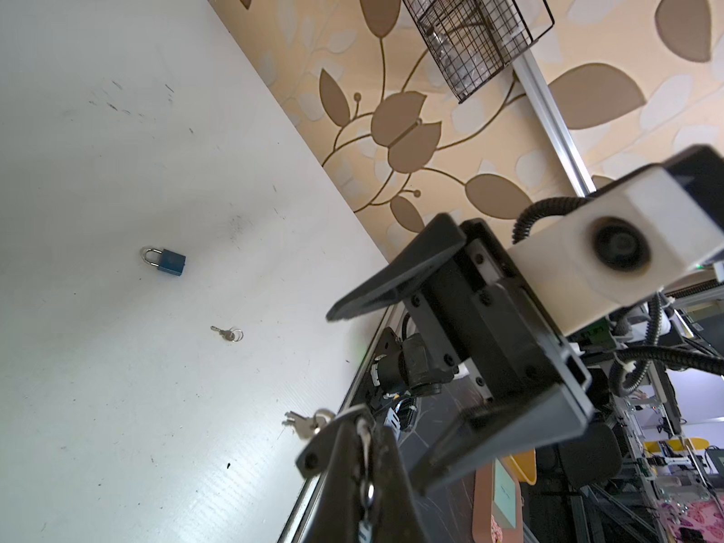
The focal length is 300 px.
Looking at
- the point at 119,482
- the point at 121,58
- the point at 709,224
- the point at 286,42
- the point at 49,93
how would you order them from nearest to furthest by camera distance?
the point at 709,224, the point at 119,482, the point at 49,93, the point at 121,58, the point at 286,42

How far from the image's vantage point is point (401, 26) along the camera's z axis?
0.56 metres

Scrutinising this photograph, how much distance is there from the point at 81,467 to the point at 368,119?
2.175ft

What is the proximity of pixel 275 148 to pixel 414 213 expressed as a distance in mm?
335

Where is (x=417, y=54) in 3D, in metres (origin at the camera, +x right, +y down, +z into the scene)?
(0.107, -0.385, 0.571)

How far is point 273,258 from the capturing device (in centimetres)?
48.4

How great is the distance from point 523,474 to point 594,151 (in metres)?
0.66

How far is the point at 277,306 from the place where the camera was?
454 mm

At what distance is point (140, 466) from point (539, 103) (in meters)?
0.70

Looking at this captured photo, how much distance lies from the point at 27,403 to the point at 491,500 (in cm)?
71.7

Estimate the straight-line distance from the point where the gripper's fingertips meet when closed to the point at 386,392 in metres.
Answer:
0.45

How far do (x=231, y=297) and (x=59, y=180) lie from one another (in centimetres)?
20.3

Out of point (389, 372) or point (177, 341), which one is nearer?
point (177, 341)

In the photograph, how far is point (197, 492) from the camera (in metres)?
0.30

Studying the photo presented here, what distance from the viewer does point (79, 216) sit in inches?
12.60

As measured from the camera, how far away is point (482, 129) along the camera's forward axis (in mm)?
589

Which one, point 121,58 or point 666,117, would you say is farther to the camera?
point 666,117

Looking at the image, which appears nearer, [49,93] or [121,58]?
[49,93]

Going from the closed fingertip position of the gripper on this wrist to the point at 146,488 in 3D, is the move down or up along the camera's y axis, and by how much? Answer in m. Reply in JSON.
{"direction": "down", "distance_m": 0.134}

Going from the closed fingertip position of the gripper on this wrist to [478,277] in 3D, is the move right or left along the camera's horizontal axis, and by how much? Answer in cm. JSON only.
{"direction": "right", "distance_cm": 6.5}

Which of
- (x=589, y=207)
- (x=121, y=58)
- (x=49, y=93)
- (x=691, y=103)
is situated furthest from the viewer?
(x=691, y=103)

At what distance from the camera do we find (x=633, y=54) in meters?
0.46

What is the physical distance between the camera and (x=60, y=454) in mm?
251

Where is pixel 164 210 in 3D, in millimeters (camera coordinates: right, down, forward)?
(-248, -72, 387)

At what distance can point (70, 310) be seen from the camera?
0.29 meters

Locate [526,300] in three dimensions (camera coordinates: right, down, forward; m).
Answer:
(0.083, 0.014, 0.149)

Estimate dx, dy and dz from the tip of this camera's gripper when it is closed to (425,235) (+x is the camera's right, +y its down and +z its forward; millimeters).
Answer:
(33, -69, 68)
